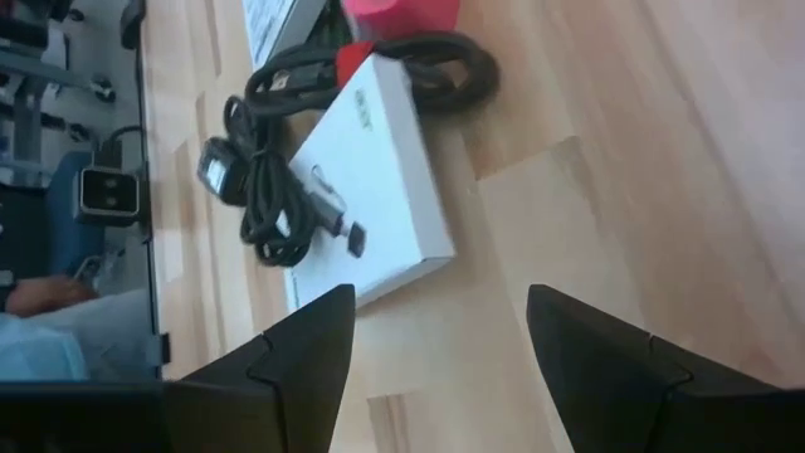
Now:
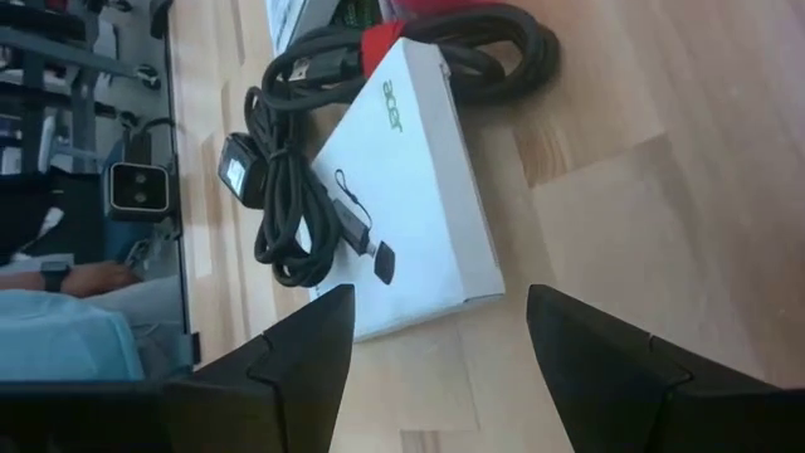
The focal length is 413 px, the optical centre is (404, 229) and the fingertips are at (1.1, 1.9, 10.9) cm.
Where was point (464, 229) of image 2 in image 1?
[422, 207]
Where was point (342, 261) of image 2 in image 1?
[318, 243]
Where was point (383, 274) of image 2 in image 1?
[354, 250]
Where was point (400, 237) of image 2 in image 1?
[371, 217]
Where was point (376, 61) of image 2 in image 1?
[349, 73]
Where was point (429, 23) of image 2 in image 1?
[394, 44]
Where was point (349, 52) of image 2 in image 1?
[325, 66]
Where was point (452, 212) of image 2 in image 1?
[413, 195]
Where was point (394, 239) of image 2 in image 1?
[365, 220]
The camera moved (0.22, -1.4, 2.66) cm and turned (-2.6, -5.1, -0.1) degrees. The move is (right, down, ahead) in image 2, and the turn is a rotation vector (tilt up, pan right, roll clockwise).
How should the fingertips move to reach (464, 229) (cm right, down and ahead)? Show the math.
Same point in image 1: (422, 207)
Lens distortion: small
Without the rotation = (422, 207) rotated by (2.6, 5.1, 0.1) degrees = (459, 188)
Disparity in y = 188 - 229 = -41 px
Pixels from centre = 188 - 229 = -41 px
Depth = (focal length · move down - pixels from centre · move ahead) / disparity = (413 · (-1.4) - (-41) · 2.66) / (-41) = (-578.2 - (-109.06)) / (-41) = -469.14 / (-41) = 11.4 cm
Right of the camera = (x - centre x) · depth / focal length = (464 - 404) · 11.4 / 413 = 1.7 cm
Down from the camera = (y - centre y) · depth / focal length = (229 - 229) · 11.4 / 413 = 0.0 cm
Offset = (right, down, depth) - fingertips = (1.7, 0.0, 11.4) - (1.1, 1.9, 10.9) = (0.6, -1.9, 0.5) cm
Would the fingertips close on that exact spot? maybe
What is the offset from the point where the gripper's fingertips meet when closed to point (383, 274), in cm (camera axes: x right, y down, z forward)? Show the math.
Same point in image 1: (354, 250)
Lens distortion: small
Without the rotation = (354, 250) rotated by (2.6, 5.1, 0.1) degrees = (391, 231)
Disparity in y = 231 - 274 = -43 px
Pixels from centre = 231 - 229 = 2 px
Depth = (focal length · move down - pixels from centre · move ahead) / disparity = (413 · (-1.4) - 2 · 2.66) / (-43) = (-578.2 - 5.32) / (-43) = -583.52 / (-43) = 13.6 cm
Right of the camera = (x - centre x) · depth / focal length = (383 - 404) · 13.6 / 413 = -0.7 cm
Down from the camera = (y - centre y) · depth / focal length = (274 - 229) · 13.6 / 413 = 1.5 cm
Offset = (right, down, depth) - fingertips = (-0.7, 1.5, 13.6) - (1.1, 1.9, 10.9) = (-1.8, -0.4, 2.7) cm
Would the fingertips close on that exact spot? no
